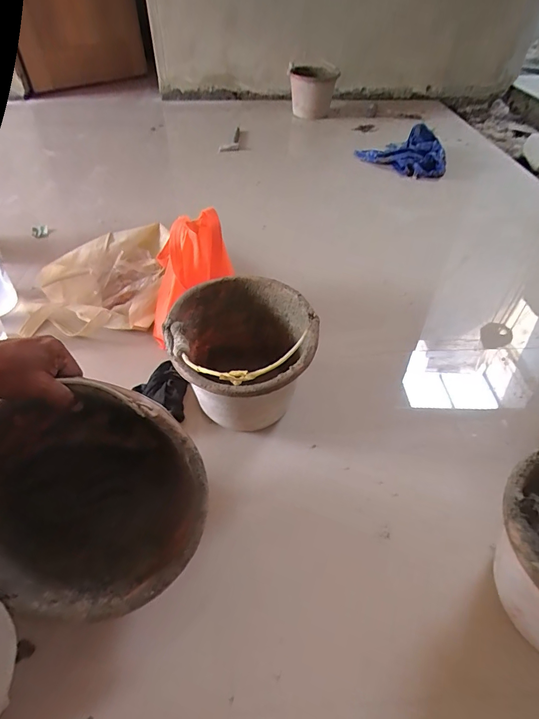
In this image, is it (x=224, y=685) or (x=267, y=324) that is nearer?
(x=224, y=685)

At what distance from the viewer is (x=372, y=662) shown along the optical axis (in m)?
0.52

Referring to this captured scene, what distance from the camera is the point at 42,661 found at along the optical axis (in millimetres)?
517

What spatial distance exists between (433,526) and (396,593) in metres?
0.12

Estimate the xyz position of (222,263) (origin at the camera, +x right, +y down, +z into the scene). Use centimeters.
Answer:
(-10.1, -20.4, 84.4)

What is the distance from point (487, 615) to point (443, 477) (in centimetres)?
19.5

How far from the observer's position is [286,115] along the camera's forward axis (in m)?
2.22

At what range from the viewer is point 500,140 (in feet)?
7.12

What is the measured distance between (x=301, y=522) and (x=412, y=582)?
17.8 cm

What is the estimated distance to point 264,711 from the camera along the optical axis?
1.601ft

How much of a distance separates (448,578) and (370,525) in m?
0.13

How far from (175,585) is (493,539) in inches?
19.26

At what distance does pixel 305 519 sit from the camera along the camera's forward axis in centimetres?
63.8

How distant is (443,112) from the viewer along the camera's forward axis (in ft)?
7.56

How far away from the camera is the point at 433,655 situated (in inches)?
20.66

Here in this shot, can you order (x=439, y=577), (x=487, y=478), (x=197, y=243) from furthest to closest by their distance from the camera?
1. (x=197, y=243)
2. (x=487, y=478)
3. (x=439, y=577)

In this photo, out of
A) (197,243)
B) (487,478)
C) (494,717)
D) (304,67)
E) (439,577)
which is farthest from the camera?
(304,67)

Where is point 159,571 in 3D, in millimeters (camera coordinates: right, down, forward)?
(-136, 261, 489)

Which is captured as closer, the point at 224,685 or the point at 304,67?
the point at 224,685

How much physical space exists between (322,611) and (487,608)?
231 mm

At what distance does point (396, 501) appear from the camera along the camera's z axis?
667 millimetres

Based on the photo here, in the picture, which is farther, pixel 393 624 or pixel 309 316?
pixel 309 316

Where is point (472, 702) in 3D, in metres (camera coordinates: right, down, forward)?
(0.251, 0.423, 0.489)
